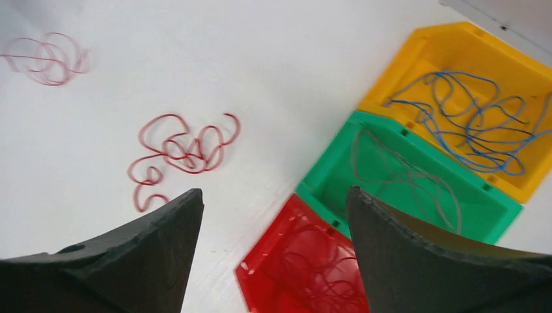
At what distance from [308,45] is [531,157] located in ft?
0.91

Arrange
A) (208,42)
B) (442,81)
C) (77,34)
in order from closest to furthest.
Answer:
(442,81) → (208,42) → (77,34)

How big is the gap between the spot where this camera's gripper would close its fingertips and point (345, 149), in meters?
0.19

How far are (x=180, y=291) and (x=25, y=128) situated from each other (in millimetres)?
496

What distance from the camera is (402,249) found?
84mm

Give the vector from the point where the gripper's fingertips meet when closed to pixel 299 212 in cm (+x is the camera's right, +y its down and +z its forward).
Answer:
(2.7, 4.3, 16.8)

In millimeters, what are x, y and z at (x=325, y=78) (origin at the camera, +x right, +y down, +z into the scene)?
(64, -107, 373)

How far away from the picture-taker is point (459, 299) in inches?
2.32

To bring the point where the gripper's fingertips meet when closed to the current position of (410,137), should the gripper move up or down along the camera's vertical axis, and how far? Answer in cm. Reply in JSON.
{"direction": "up", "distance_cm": 3.8}

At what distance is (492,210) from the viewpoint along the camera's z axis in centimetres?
27.1

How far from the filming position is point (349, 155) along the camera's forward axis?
0.33 meters

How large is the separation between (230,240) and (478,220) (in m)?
0.28

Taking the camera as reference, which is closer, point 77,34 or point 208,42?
point 208,42

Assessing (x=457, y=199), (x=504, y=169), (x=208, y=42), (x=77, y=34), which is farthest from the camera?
(x=77, y=34)

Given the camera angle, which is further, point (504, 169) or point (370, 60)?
point (370, 60)

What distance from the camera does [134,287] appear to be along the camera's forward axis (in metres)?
0.08

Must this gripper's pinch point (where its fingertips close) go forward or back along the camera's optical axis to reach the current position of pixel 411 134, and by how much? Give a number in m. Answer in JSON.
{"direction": "forward", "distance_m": 0.123}

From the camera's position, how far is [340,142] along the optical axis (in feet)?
1.05

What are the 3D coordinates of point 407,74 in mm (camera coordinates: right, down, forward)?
(163, -105, 349)

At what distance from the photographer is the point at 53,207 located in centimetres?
42.0

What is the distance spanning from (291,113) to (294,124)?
16 millimetres

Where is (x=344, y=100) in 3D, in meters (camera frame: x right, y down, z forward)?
(0.089, -0.077, 0.366)

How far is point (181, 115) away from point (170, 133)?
0.03 metres

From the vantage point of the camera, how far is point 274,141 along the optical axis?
1.232ft

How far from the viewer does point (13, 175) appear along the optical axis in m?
0.44

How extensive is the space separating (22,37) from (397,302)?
63.5 centimetres

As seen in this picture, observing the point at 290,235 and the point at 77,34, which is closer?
the point at 290,235
